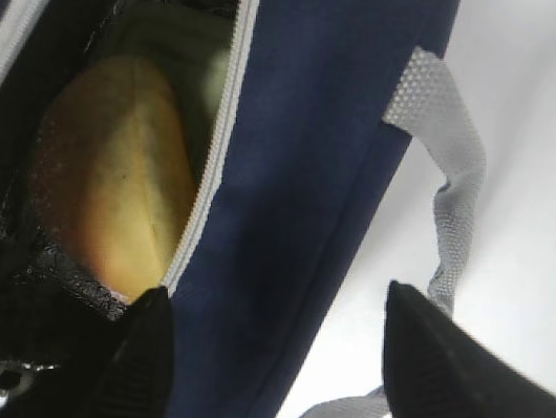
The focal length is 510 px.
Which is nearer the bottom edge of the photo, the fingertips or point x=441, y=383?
Point x=441, y=383.
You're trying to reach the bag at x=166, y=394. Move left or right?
Left.
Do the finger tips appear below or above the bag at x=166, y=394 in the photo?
Above.
